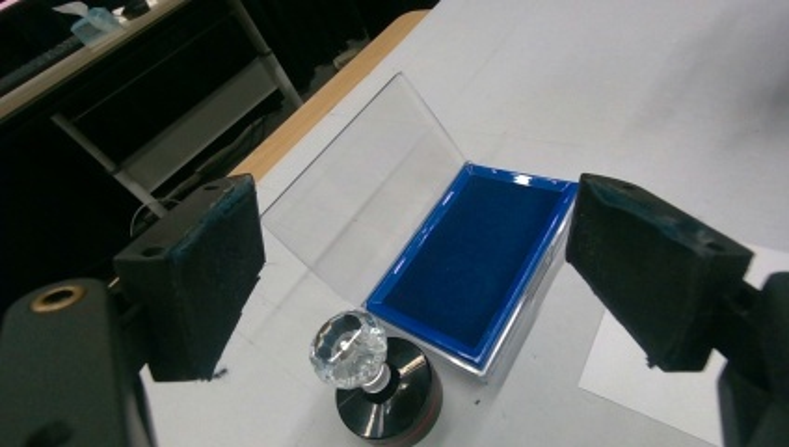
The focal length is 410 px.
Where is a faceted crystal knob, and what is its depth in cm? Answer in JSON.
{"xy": [348, 343], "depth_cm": 16.8}
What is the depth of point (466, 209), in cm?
27.3
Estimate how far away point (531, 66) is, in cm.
38.6
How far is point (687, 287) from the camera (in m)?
0.070
